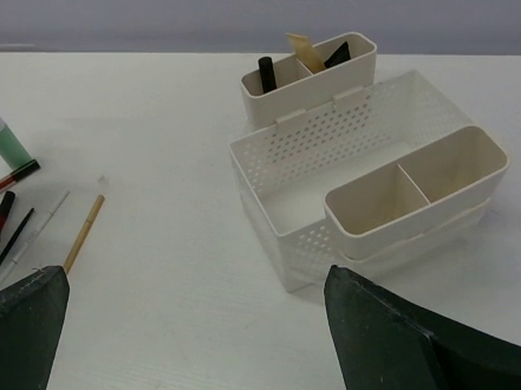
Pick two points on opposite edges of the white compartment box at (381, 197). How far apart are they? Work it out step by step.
True span ≈ 16.5 cm
Edge pixels: (342, 95), (405, 260)
Span in pixels = √((405 - 342)² + (260 - 95)²) = 177 px
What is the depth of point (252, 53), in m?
0.678
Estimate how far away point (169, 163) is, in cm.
58.3
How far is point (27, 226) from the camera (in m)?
0.575
